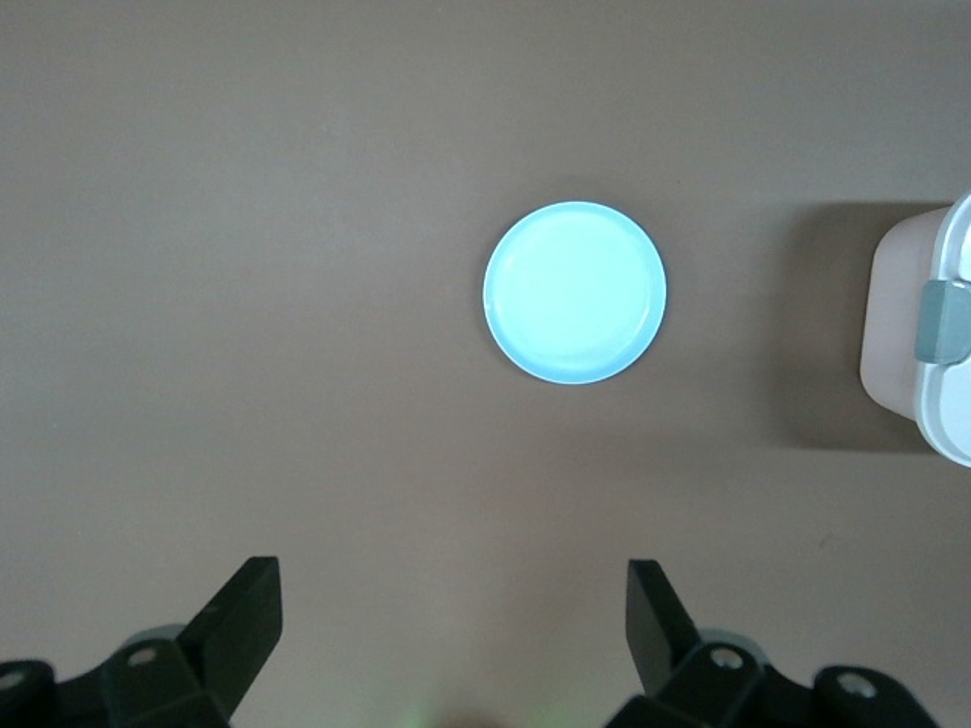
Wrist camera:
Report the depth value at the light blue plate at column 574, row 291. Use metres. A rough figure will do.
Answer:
0.61 m
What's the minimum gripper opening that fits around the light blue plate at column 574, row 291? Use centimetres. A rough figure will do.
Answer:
18 cm
